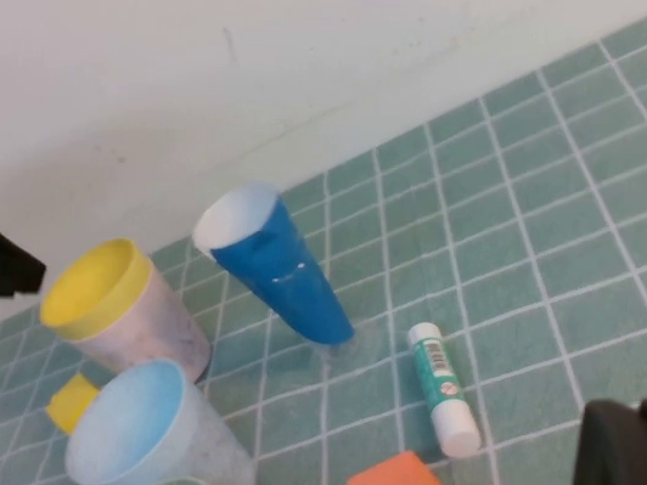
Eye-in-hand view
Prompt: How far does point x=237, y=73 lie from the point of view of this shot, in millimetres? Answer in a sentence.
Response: The camera sees point x=237, y=73 at a depth of 514 millimetres.

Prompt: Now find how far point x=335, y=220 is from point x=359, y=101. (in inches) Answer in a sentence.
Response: The Euclidean distance from point x=359, y=101 to point x=335, y=220 measures 3.6 inches.

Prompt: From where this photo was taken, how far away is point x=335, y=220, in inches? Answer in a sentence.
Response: The depth of point x=335, y=220 is 20.0 inches.

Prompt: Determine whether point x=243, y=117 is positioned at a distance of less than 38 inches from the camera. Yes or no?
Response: Yes

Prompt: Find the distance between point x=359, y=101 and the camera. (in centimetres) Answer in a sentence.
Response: Point x=359, y=101 sits 53.0 centimetres from the camera.

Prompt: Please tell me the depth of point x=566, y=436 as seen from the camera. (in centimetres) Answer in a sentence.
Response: Measured from the camera, point x=566, y=436 is 31.7 centimetres away.

